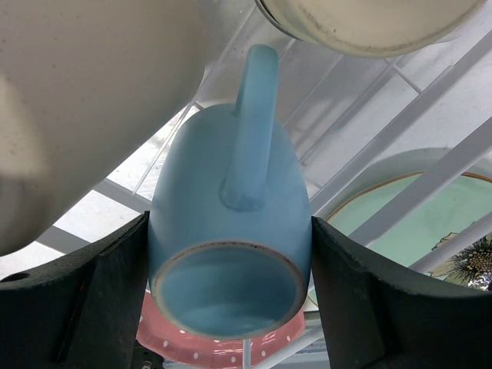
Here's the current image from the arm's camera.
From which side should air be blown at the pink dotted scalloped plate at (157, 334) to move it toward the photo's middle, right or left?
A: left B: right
A
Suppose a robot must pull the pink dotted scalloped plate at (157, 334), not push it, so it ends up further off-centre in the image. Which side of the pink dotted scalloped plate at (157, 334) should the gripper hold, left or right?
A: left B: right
A
